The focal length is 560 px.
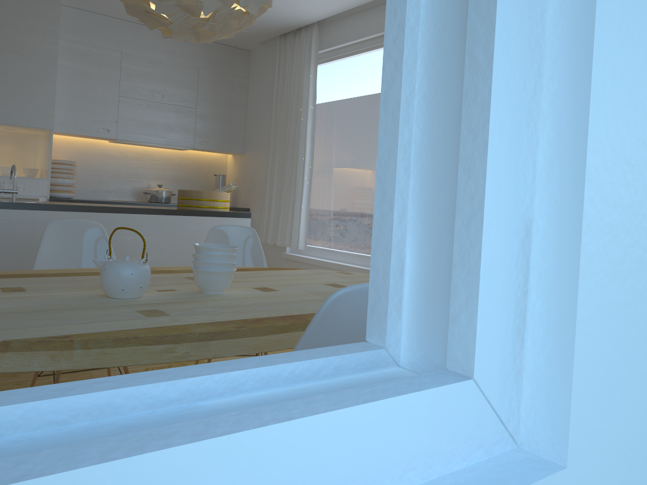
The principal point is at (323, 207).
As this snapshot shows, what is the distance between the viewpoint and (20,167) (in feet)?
17.2

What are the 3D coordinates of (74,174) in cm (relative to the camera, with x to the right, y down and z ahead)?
(-237, -31, 534)

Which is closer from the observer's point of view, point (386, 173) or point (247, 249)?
point (386, 173)

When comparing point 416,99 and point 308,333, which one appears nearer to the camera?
point 416,99

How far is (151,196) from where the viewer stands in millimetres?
5796

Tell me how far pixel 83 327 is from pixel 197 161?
5.17m

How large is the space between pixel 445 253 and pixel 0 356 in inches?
47.6

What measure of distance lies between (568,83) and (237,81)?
6.21 m

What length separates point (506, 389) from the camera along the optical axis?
0.19 metres

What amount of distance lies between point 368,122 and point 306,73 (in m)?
0.90

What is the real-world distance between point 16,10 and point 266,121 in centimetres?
243

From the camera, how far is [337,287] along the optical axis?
216 cm

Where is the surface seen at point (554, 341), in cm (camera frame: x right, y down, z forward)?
(8, 5, 19)

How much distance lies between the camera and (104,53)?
5296 millimetres

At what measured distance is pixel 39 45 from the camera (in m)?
4.78

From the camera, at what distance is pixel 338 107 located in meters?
5.10

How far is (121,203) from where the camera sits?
17.2ft

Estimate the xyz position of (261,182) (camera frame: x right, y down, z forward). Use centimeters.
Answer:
(-65, -26, 592)

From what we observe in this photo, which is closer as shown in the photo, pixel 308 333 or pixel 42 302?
pixel 308 333

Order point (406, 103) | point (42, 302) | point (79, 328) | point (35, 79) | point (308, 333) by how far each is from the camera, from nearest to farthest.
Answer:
point (406, 103) < point (308, 333) < point (79, 328) < point (42, 302) < point (35, 79)

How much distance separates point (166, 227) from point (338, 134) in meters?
2.00

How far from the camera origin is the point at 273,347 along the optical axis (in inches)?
56.5

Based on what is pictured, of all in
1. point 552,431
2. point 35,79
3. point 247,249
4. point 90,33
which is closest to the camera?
point 552,431
